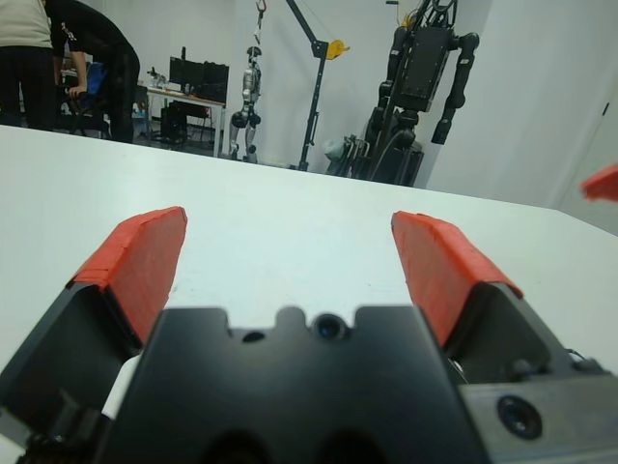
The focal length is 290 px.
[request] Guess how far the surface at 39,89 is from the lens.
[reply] 146.5 centimeters
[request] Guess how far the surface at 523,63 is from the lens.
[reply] 173.4 centimeters
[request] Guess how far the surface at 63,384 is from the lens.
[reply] 6.2 centimeters
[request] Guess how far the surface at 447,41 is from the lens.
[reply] 100.4 centimeters
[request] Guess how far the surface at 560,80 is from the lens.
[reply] 176.4 centimeters
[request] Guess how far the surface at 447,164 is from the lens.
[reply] 197.2 centimeters
